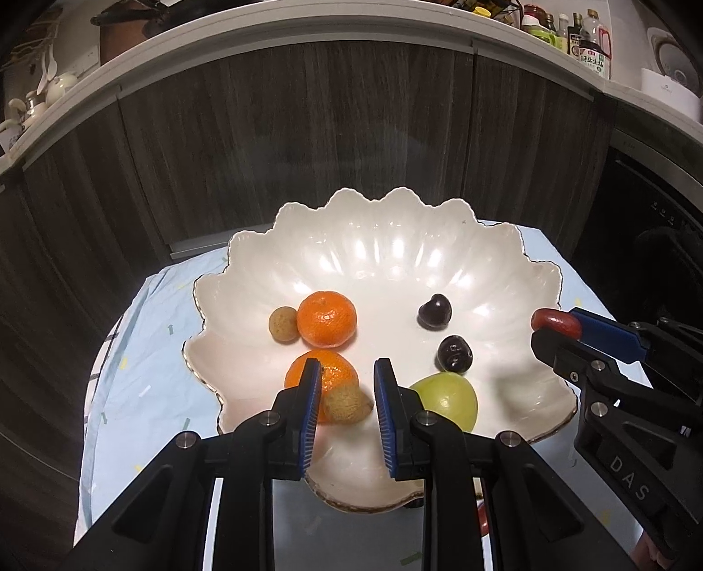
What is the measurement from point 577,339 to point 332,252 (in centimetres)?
22.6

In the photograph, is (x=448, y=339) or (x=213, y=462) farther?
(x=448, y=339)

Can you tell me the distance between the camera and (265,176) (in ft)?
1.372

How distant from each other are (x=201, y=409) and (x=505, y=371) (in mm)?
237

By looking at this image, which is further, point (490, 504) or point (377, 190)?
point (377, 190)

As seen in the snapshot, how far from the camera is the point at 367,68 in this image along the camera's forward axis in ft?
1.059

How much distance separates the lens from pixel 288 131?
376mm

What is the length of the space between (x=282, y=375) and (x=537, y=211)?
652 mm

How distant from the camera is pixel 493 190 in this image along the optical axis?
494 millimetres

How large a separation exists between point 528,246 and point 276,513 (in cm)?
38.6

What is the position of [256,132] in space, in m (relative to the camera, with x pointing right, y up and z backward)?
(-0.145, 0.238, -0.365)

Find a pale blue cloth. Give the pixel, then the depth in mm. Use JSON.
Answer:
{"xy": [139, 332], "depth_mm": 229}

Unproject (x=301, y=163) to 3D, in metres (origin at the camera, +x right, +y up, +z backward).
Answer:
(-0.080, 0.198, -0.415)

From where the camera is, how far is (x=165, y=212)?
413 mm

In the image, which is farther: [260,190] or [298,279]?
[260,190]

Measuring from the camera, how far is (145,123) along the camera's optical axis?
299 mm

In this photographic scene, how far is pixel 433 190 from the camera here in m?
0.484

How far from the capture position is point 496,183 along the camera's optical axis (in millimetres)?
484

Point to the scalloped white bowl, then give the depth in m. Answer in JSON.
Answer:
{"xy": [395, 260], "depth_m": 0.283}

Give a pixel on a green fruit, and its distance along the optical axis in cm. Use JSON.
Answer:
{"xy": [448, 398], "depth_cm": 13.6}
